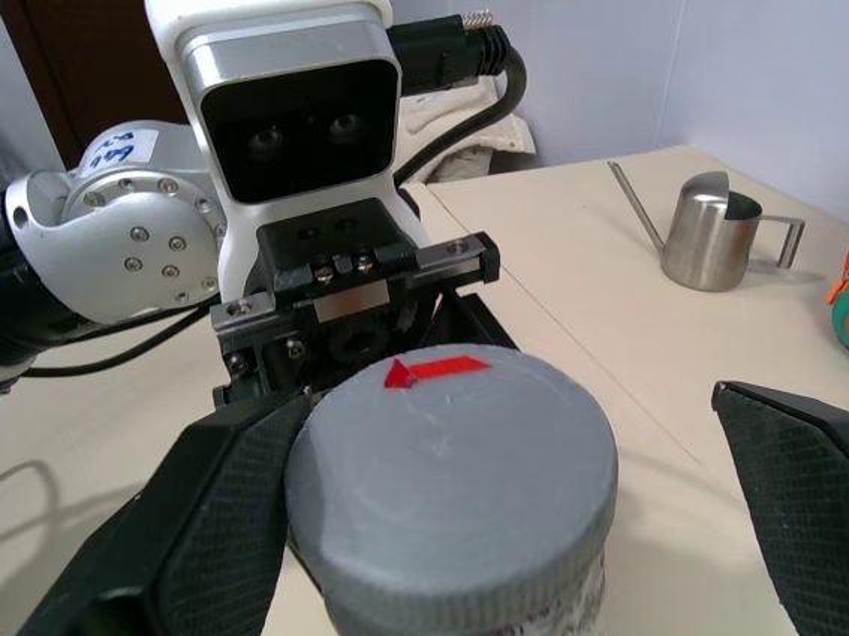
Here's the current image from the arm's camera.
Operator: Is the grey ribbed lid more than 7.1 centimetres in width?
Robot: Nope
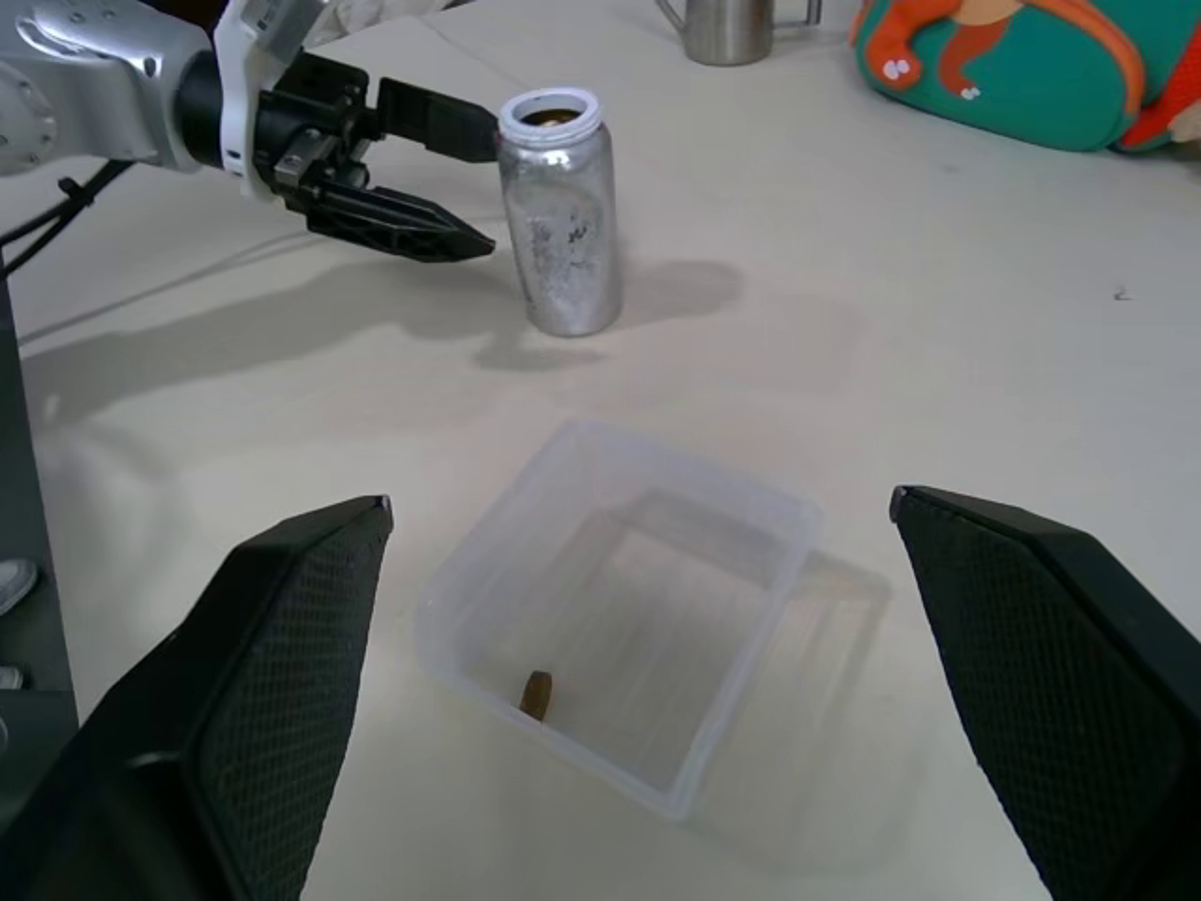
Operator: Is the small silver cylindrical jar more than 2.5 centimetres in width?
Robot: Yep
